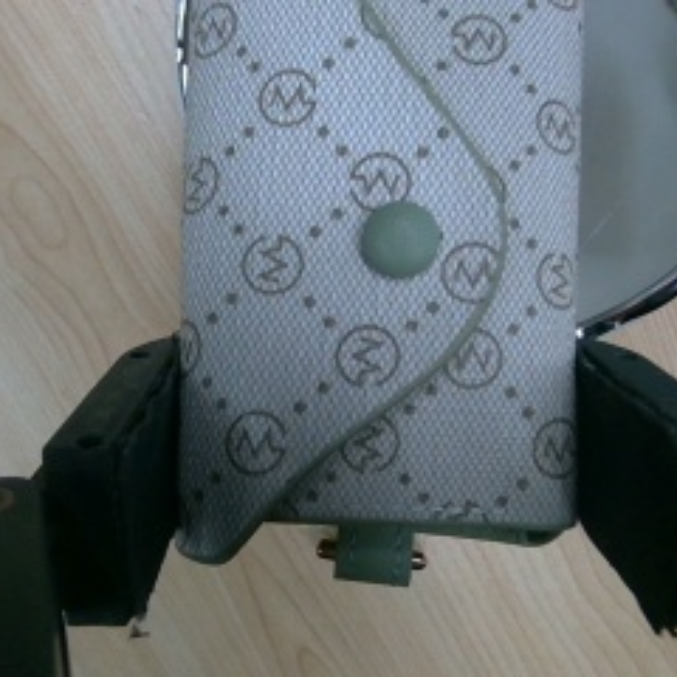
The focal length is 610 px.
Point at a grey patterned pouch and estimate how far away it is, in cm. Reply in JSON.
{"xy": [382, 150], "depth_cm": 8.4}
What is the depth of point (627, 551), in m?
0.079
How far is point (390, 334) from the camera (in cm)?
8.4
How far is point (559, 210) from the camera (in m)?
0.086
